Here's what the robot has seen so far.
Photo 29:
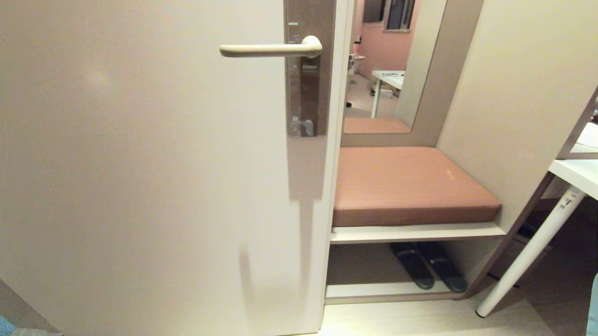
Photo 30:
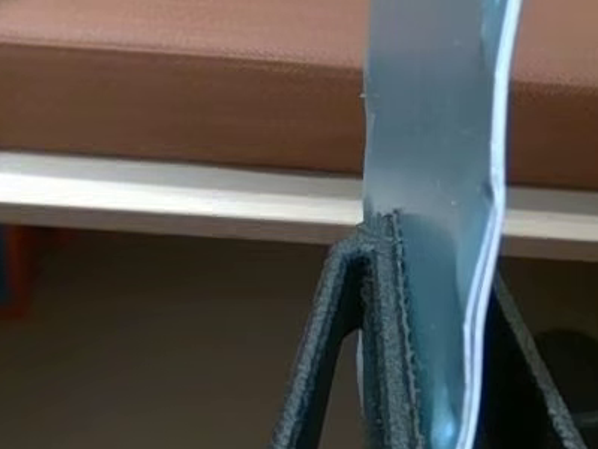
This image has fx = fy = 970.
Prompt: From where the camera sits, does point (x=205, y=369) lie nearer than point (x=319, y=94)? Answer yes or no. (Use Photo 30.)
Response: no

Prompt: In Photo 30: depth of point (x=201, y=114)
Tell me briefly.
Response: Along the camera's viewing axis, point (x=201, y=114) is 26.5 in out.

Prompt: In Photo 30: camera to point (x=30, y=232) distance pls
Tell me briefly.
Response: By my estimate, point (x=30, y=232) is 41.7 in from the camera.

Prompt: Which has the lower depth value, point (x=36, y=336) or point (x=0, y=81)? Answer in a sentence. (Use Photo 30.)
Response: Of point (x=0, y=81) and point (x=36, y=336), the one nearer the lens is point (x=0, y=81).

